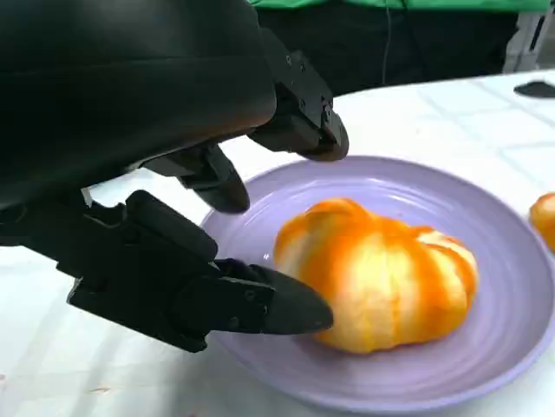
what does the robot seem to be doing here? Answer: picking up or placing some food
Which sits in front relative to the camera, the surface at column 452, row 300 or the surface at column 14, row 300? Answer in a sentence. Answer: Between the surface at column 452, row 300 and the surface at column 14, row 300, the one closer to the camera is the surface at column 452, row 300.
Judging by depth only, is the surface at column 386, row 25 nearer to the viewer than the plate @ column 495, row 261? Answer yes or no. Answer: no
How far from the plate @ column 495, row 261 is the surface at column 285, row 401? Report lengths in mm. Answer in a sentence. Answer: The surface at column 285, row 401 and the plate @ column 495, row 261 are 144 mm apart.
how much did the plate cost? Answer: i can't tell its price from the photo.
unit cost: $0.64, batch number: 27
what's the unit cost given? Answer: $0.64
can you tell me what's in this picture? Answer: a black robotic hand is reaching over a purple plate with a golden-brown bread roll on it, on a white table.
